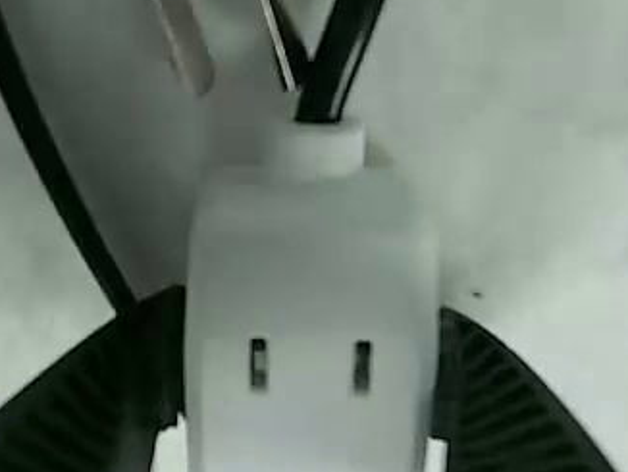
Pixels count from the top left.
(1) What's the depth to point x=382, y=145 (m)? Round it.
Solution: Looks like 0.12 m.
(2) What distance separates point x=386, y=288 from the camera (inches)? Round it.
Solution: Close to 4 in.
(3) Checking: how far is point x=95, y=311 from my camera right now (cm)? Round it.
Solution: 13 cm from the camera.
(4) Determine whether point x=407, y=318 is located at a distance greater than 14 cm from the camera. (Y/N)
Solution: N
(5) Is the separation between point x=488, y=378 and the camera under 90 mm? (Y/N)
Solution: N
